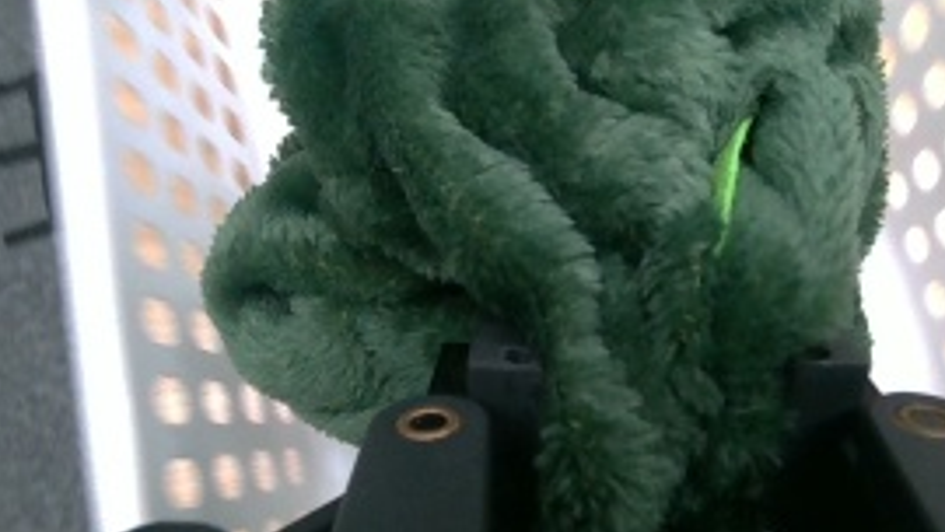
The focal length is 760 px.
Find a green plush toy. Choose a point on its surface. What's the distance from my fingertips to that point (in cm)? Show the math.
Where the fingertips would meet: pixel (618, 309), depth ≈ 11.4 cm
Green plush toy: pixel (617, 131), depth ≈ 7.2 cm
Forward = object depth - fingertip depth = 7.2 - 11.4 = -4.2 cm
Right of the fingertips ≈ -0.4 cm
Down from the fingertips ≈ -2.0 cm
Straight-line distance = sqrt(forward^2 + right^2 + down^2) = sqrt((-4.2)^2 + (-0.4)^2 + (-2.0)^2) = 4.7 cm
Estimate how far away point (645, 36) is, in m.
0.07
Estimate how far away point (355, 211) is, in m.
0.09
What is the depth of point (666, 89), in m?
0.07
